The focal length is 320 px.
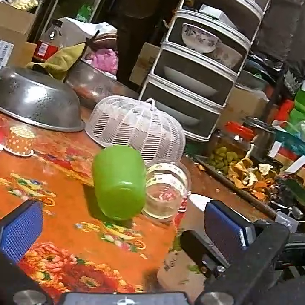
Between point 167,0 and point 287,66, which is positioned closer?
point 287,66

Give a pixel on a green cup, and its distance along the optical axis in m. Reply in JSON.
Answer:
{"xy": [118, 183], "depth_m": 0.359}

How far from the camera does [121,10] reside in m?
1.414

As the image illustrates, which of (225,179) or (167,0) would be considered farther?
(167,0)

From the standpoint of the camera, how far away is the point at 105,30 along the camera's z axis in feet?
2.752

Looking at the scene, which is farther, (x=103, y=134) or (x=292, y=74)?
(x=292, y=74)

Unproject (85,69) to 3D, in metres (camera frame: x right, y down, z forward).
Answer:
(-0.187, -0.235, 0.856)

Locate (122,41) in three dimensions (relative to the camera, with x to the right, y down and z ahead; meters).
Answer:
(-0.148, -0.558, 1.521)

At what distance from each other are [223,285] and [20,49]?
0.789 m

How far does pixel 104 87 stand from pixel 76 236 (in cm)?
64.0

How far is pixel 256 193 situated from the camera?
2.379 feet

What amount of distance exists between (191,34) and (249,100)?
51.4 cm

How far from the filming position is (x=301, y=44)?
1.204 m

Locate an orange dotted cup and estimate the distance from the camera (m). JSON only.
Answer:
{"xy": [21, 140], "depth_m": 0.409}

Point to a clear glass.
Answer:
[166, 192]

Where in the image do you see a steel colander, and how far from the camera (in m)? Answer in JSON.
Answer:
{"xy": [33, 98], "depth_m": 0.577}

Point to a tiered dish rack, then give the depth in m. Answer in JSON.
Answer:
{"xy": [208, 43], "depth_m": 0.773}

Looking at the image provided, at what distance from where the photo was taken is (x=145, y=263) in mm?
327

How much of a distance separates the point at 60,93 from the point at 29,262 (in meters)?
0.443

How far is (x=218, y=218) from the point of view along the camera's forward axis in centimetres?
14.0

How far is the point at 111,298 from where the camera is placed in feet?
0.207

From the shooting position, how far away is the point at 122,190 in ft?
1.179

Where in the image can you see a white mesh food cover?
(136, 124)
